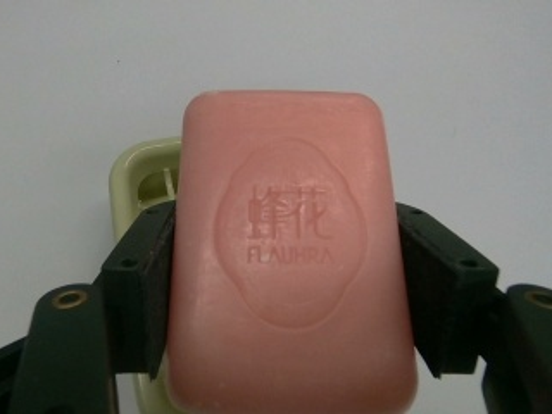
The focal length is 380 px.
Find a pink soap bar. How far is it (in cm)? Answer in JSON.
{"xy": [292, 337], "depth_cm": 7.3}
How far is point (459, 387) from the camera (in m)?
0.16
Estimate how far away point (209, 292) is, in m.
0.08
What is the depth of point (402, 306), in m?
0.08
